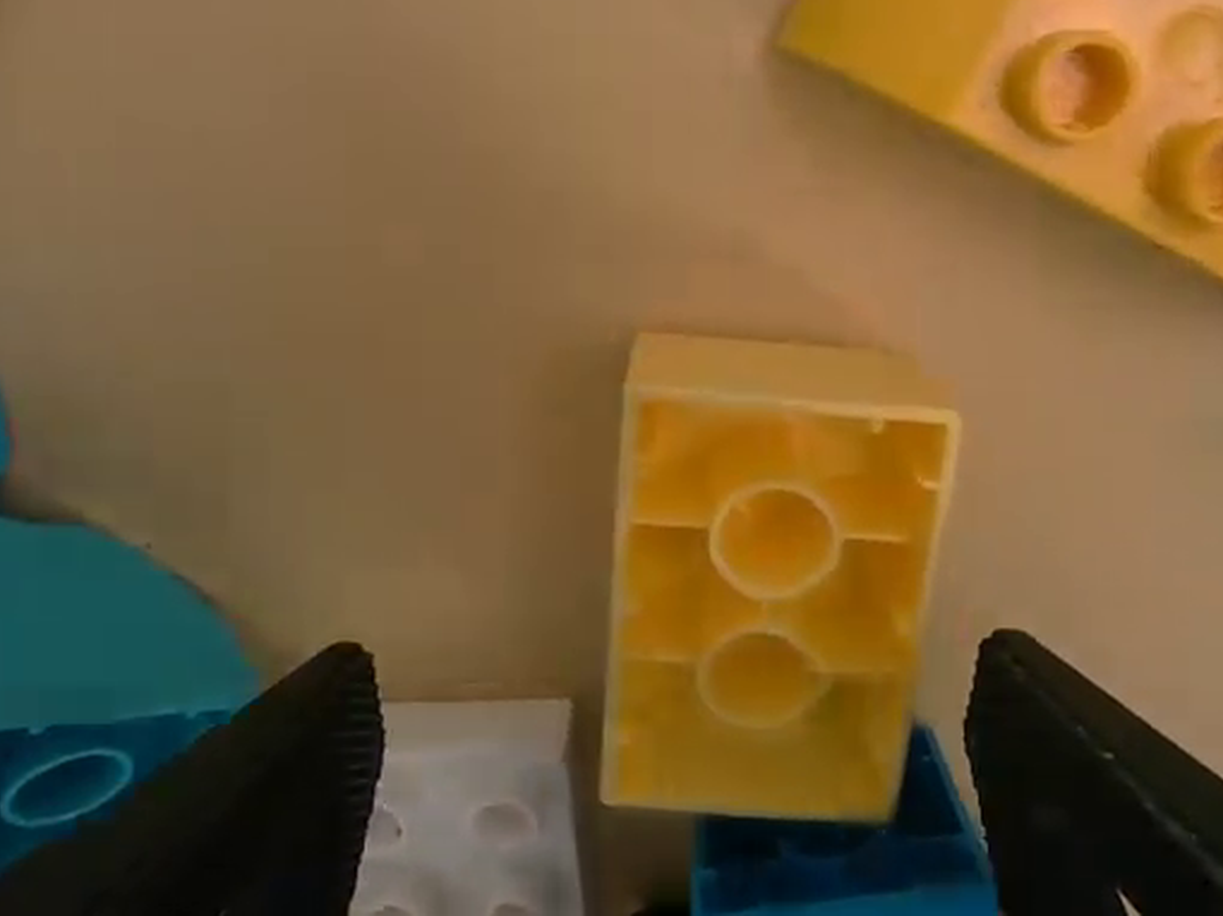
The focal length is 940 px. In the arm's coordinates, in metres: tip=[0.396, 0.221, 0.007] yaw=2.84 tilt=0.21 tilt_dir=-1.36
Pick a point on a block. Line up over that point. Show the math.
Block: at (787, 471)
Going straight down, the gripper lands at: (683, 653)
Gap right in the picture ~ 0.010 m
Gap up in the picture ~ 0.021 m
Picture right, in the arm's axes = (cos(yaw), sin(yaw)) = (cos(2.84), sin(2.84)) = (-0.955, 0.297)
Picture up, in the arm's axes = (-sin(yaw), cos(yaw)) = (-0.297, -0.955)
Move = gap right * picture right + gap up * picture up = 0.010 * (-0.955, 0.297) + 0.021 * (-0.297, -0.955) = (-0.016, -0.017) m
Target = tip + move = (0.396, 0.221) + (-0.016, -0.017) = (0.380, 0.204) m
Length of the move = sqrt((-0.016)**2 + (-0.017)**2) = 0.023 m
Already lined up (within 0.02 m)? 0.023 >= 0.02, so no
